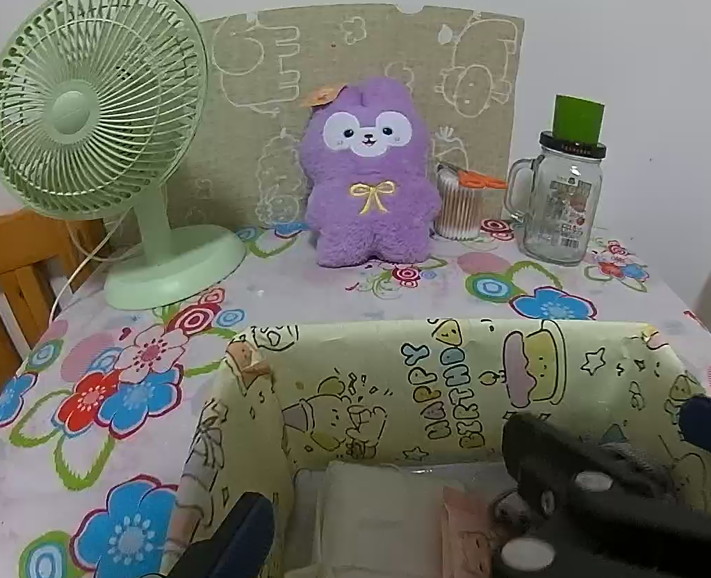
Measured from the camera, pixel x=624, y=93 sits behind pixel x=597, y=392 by 28.3 centimeters.
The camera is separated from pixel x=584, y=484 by 6.6 centimeters.
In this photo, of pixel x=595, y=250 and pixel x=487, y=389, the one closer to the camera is pixel x=487, y=389.
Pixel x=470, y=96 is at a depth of 48.4 centimeters.
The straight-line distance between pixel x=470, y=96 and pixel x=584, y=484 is 51.2 centimeters.
